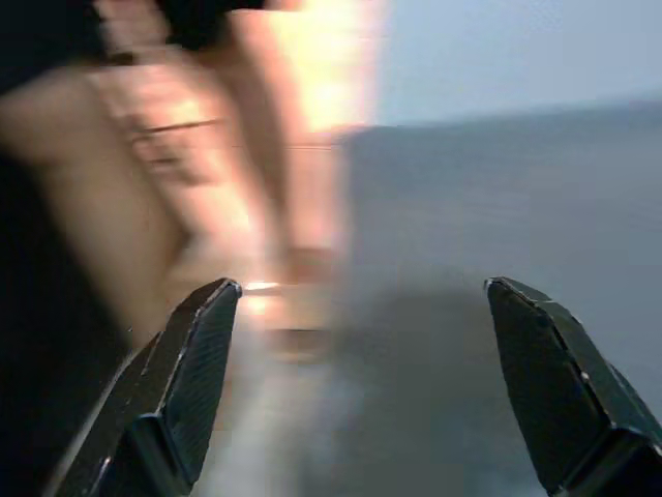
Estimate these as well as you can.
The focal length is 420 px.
Question: Is the point at <145, 384> farther from the camera than the point at <121, 250>? True or false?
Answer: False.

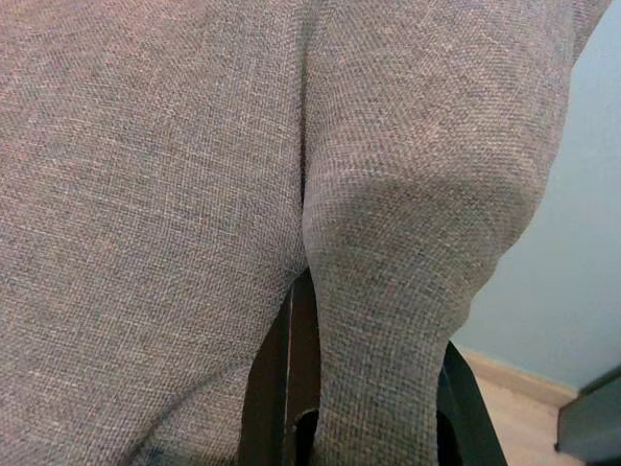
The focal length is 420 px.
Question: Is the point at <251, 411> farther from the camera than the point at <230, 71>? True or false?
Answer: False.

